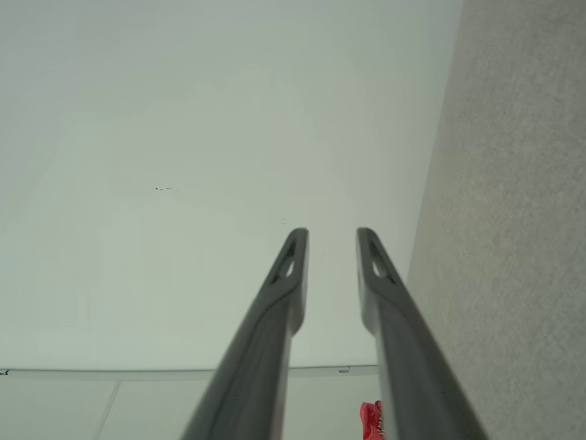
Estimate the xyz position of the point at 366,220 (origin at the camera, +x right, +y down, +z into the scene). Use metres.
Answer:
(0.164, 0.000, 0.701)

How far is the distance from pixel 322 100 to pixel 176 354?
33.53 inches

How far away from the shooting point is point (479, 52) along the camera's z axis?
0.23m

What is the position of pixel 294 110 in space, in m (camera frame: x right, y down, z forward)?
(0.005, -0.199, 0.583)

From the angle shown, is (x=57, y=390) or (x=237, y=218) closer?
(x=237, y=218)

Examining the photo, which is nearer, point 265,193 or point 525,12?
point 525,12

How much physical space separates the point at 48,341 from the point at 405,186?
1096 mm

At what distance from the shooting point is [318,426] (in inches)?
32.58

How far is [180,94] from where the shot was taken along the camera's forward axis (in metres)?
0.58

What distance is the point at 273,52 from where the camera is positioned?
0.53 m

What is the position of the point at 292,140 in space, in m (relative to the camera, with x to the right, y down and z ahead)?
(0.000, -0.151, 0.615)

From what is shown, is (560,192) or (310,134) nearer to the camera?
(560,192)

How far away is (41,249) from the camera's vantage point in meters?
0.80

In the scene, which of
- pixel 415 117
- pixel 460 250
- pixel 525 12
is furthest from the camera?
pixel 415 117

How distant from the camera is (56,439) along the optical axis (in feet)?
2.65

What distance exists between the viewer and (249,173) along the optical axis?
660 millimetres

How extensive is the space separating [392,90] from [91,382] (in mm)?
1067

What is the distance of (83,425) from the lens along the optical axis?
0.83m

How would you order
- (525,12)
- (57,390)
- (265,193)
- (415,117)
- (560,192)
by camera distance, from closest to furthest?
(560,192)
(525,12)
(415,117)
(265,193)
(57,390)

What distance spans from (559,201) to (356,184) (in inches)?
20.11

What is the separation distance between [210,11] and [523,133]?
50.6 cm

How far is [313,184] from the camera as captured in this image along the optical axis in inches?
26.14

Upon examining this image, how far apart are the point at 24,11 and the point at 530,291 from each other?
753mm
